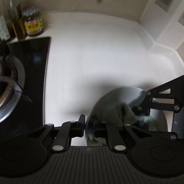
For my depth test, please say which of the white table at (96, 59) and the spot at pixel (64, 106) is the farther object.
Answer: The white table at (96, 59).
How far away from the viewer does the spot at pixel (130, 170) sit?
Answer: 4.0 centimetres.
Figure out whether the spot at pixel (85, 17) or the spot at pixel (25, 137) is nearer the camera.
Answer: The spot at pixel (25, 137).
